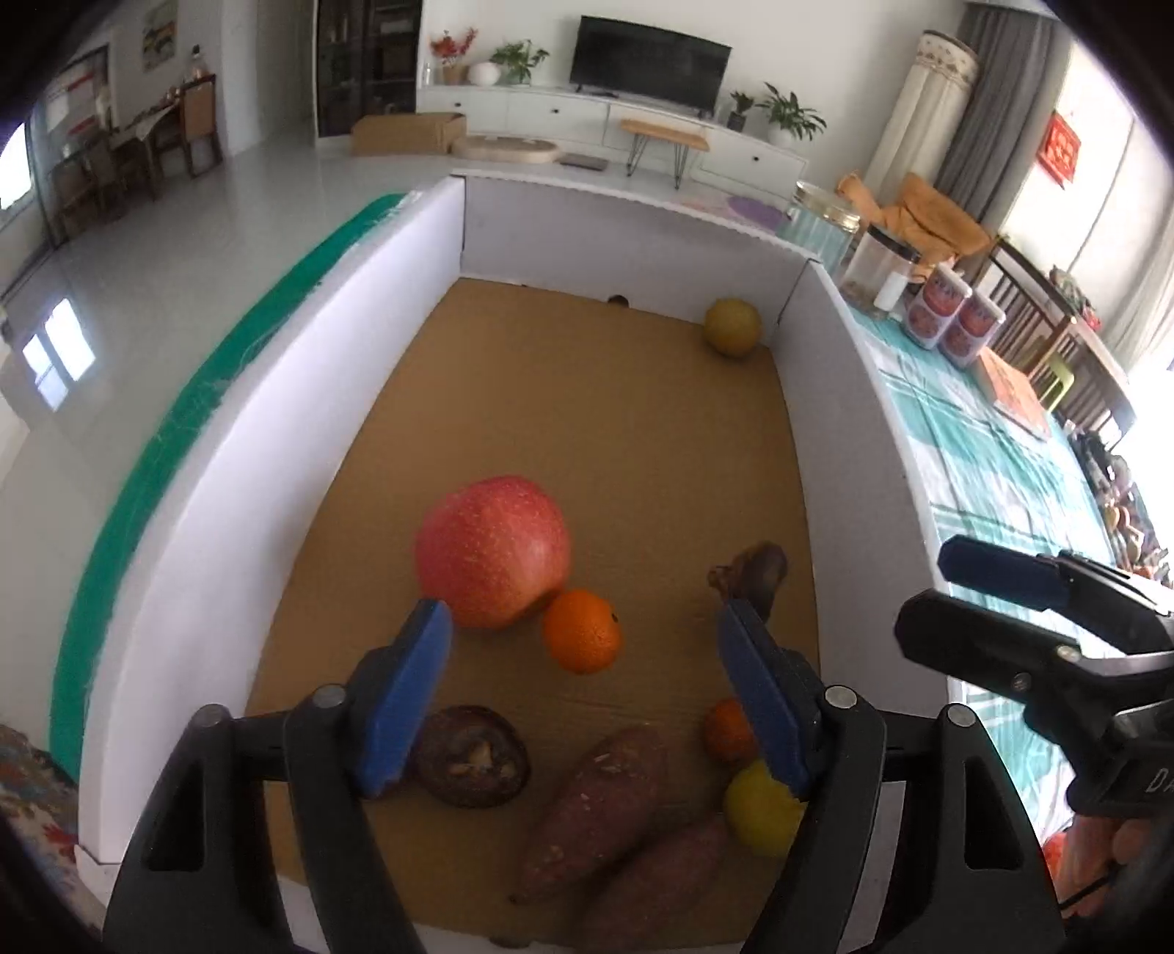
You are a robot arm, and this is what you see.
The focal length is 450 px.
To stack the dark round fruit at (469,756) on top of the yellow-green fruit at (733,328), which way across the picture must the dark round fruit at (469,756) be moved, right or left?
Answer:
right
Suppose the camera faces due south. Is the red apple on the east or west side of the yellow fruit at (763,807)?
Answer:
east
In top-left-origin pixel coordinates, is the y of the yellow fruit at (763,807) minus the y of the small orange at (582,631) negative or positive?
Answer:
positive
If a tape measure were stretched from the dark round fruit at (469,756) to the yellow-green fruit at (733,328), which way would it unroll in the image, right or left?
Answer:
right
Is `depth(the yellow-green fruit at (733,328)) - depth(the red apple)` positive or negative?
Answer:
positive
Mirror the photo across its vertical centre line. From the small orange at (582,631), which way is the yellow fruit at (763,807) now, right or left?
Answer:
left
